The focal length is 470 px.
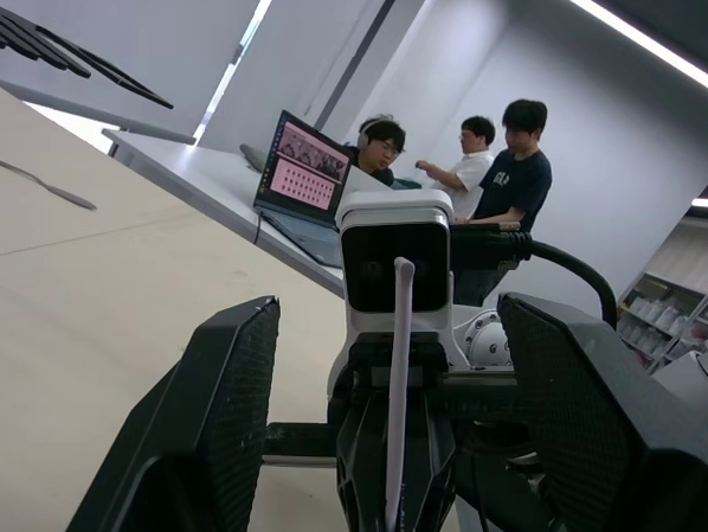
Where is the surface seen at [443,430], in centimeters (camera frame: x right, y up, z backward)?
(2.8, -5.2, -14.7)

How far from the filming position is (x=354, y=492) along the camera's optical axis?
11.2 centimetres

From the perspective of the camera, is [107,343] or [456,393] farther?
[107,343]

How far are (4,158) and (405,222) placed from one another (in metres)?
0.512

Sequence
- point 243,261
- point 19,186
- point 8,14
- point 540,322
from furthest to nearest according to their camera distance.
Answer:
1. point 243,261
2. point 19,186
3. point 8,14
4. point 540,322

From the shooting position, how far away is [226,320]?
8.1 cm

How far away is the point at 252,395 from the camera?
0.080 metres

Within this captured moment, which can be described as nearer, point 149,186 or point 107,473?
point 107,473

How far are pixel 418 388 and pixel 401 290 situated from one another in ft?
0.159

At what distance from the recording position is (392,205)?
0.176 m

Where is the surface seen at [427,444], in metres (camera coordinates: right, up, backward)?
(0.021, -0.051, -0.131)

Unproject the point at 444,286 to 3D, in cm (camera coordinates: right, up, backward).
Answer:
(3.4, -0.8, -17.3)

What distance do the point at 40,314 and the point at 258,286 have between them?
11.04 inches

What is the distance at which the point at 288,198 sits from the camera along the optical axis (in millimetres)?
1281

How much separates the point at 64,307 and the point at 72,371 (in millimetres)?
69

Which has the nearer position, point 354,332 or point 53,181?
point 354,332

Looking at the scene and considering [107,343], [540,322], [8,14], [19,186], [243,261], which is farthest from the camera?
[243,261]

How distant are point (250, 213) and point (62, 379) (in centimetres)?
85.7

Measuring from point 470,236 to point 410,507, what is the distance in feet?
0.325

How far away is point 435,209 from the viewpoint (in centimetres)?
17.2

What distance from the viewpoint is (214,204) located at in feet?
3.403

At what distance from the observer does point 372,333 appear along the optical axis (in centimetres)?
19.1

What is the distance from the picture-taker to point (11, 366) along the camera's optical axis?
0.259m
